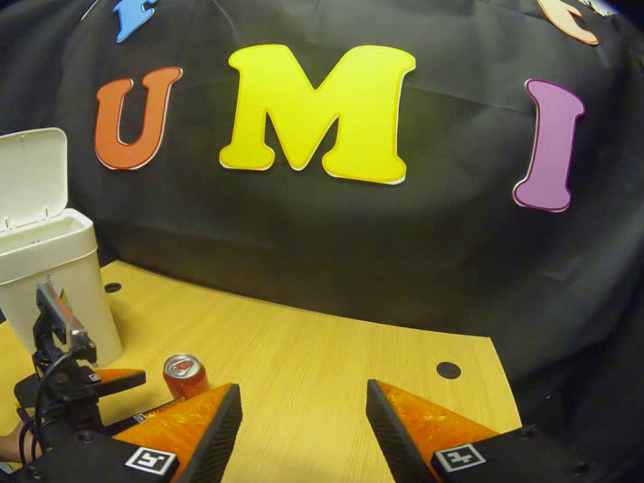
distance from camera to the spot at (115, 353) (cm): 37
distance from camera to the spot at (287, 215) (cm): 54
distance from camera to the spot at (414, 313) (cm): 60
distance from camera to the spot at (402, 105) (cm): 43
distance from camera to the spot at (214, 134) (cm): 51
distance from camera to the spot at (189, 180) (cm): 55
